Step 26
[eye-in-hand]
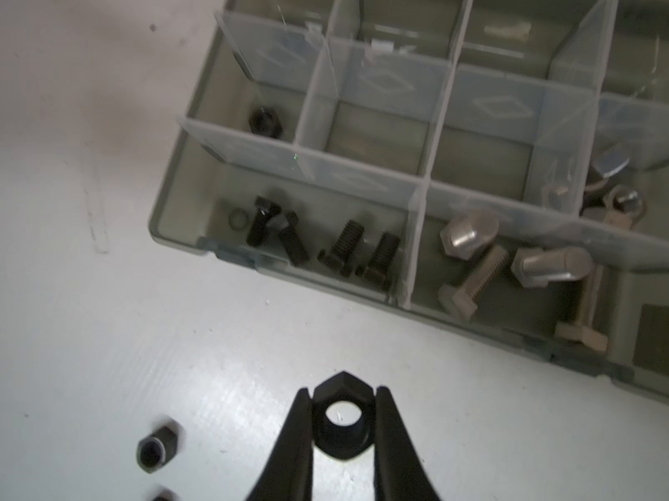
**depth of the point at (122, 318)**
~20.5 cm.

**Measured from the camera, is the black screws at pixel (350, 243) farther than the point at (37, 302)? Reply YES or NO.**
NO.

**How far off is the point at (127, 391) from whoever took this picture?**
~19.8 cm.

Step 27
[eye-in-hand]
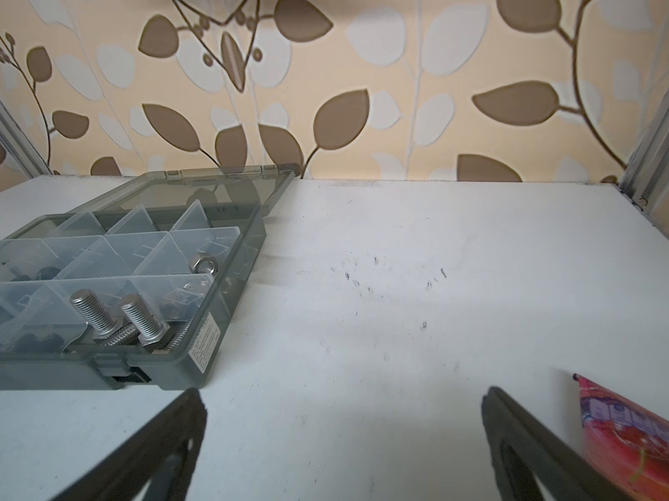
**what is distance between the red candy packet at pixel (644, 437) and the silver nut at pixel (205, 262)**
~32.7 cm.

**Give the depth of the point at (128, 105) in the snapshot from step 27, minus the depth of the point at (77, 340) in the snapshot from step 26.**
33.9 cm.

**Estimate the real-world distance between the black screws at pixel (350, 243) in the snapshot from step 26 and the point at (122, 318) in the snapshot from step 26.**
~17.3 cm.

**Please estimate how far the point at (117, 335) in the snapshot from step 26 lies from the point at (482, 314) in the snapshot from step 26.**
~25.4 cm.

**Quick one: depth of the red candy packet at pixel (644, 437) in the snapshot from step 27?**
~12.9 cm.

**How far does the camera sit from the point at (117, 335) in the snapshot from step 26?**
~20.4 cm.

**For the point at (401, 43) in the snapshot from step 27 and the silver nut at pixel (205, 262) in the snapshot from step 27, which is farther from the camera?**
The point at (401, 43) in the snapshot from step 27.

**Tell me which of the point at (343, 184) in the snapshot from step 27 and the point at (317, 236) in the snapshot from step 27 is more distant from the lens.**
The point at (343, 184) in the snapshot from step 27.

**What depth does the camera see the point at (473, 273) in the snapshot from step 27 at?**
~27.4 cm.

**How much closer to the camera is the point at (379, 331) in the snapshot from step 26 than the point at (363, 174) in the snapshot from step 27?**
30.8 cm.

